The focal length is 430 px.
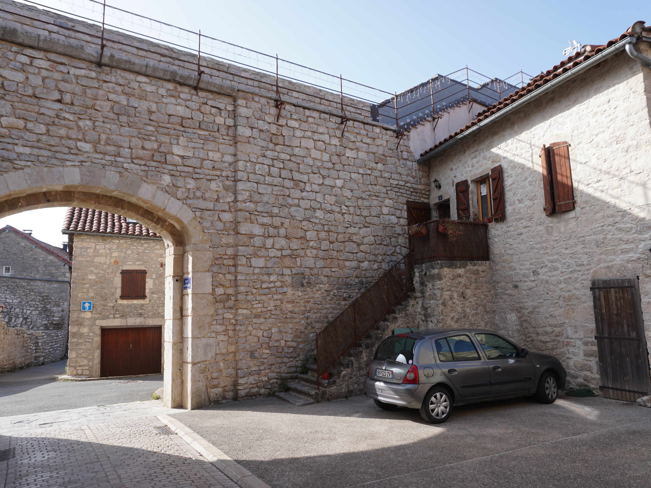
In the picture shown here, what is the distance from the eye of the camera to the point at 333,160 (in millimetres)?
9780

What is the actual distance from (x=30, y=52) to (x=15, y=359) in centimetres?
1544

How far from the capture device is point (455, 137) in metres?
10.0

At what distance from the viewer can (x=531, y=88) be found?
8220 mm

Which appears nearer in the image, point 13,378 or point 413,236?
point 413,236

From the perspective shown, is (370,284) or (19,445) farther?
(370,284)

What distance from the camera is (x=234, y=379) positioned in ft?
26.5

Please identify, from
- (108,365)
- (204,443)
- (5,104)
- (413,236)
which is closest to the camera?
(204,443)

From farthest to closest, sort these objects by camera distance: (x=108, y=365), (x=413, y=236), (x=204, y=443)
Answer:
(x=108, y=365)
(x=413, y=236)
(x=204, y=443)

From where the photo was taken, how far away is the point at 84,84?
293 inches

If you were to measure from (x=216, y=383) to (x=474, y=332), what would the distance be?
15.2 feet

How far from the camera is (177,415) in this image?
283 inches

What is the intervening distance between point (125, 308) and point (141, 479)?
1141 cm

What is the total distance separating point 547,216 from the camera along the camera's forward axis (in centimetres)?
825

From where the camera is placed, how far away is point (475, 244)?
374 inches

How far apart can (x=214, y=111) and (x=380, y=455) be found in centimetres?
688

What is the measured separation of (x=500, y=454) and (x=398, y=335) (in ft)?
7.80

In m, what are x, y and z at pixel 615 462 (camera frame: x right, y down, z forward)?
(2.87, 2.17, 4.21)

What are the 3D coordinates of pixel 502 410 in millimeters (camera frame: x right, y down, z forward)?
(2694, 2532, 6479)

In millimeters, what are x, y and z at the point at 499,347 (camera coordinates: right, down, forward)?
(2718, 1620, 6654)

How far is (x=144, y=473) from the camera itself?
14.6ft

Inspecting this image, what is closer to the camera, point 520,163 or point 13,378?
point 520,163

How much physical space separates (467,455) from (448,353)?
1.79m
